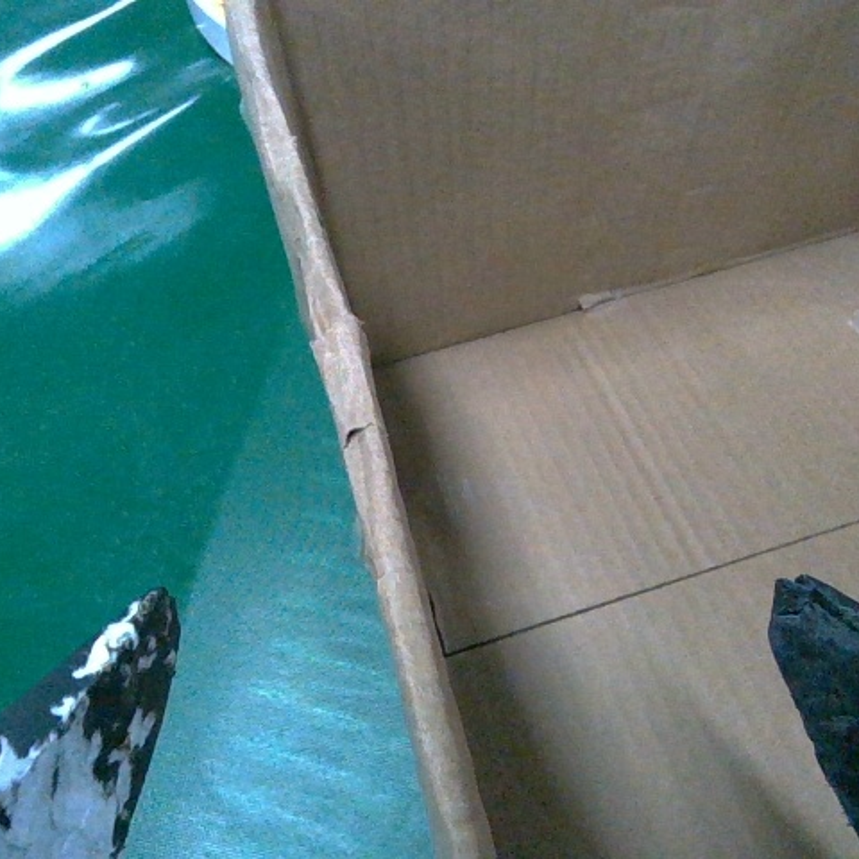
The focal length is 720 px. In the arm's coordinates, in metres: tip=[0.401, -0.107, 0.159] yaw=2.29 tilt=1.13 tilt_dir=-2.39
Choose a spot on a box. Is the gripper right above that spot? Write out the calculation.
Box: at (634, 258)
Going straight down, the gripper lands at: (495, 801)
Gap right in the picture: about 0.085 m
Gap up in the picture: about 0.230 m
Picture right, in the arm's axes = (cos(yaw), sin(yaw)) = (cos(2.29), sin(2.29)) = (-0.659, 0.752)
Picture up, in the arm's axes = (-sin(yaw), cos(yaw)) = (-0.752, -0.659)
Move = gap right * picture right + gap up * picture up = 0.085 * (-0.659, 0.752) + 0.230 * (-0.752, -0.659) = (-0.229, -0.088) m
New position = tip + move = (0.401, -0.107) + (-0.229, -0.088) = (0.172, -0.195) m
Distance to move = sqrt((-0.229)^2 + (-0.088)^2) = 0.245 m
Lined up (within 0.02 m)? 0.245 >= 0.02, so no
